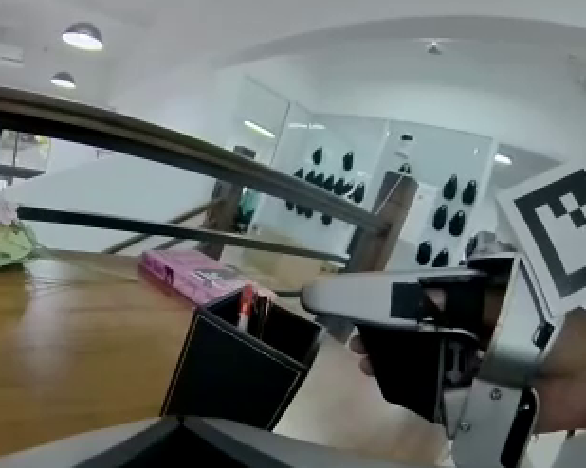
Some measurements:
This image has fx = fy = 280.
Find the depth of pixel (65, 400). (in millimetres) about 156 millimetres
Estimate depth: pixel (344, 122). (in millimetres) about 4125 millimetres
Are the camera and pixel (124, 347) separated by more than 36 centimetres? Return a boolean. false
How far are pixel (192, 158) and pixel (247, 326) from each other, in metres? about 0.525 metres
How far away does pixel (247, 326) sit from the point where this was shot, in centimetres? about 23.7 centimetres
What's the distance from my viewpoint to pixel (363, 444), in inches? about 11.3 inches
